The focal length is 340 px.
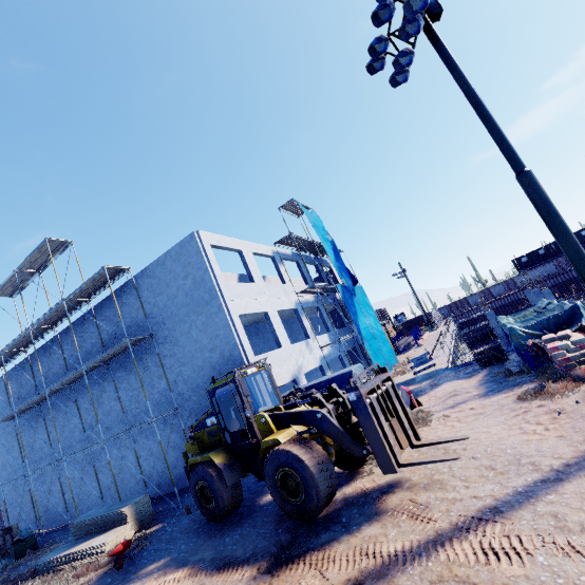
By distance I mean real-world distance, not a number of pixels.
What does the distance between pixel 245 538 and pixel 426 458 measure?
5.50 m

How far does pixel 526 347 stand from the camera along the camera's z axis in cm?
1303

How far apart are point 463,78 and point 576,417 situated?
882 cm

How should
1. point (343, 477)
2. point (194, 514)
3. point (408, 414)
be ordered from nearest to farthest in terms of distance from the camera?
point (408, 414) < point (343, 477) < point (194, 514)

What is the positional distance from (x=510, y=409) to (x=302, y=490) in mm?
7036

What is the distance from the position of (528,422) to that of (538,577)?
563 cm

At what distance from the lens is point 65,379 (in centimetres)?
1872

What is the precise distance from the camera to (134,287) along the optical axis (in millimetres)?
18781

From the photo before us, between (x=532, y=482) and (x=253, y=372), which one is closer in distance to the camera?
(x=532, y=482)

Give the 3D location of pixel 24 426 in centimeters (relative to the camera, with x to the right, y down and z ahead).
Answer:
(-1985, 992, 2400)

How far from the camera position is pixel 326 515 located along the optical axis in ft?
28.6

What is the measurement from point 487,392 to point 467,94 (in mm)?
10255

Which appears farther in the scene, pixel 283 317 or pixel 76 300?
pixel 283 317

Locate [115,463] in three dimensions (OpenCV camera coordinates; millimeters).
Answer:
(-10558, 10163, 19563)

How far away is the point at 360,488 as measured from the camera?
30.9 ft

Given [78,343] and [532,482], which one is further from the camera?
[78,343]

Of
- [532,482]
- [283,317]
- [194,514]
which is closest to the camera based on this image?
[532,482]

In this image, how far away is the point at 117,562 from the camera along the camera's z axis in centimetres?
1052

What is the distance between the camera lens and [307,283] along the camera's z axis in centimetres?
2680

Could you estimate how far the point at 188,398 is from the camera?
17076 mm

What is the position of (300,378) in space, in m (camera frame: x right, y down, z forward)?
(0.38, 4.82, 18.88)

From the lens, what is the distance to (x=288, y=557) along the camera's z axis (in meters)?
7.56

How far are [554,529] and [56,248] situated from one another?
24942 mm
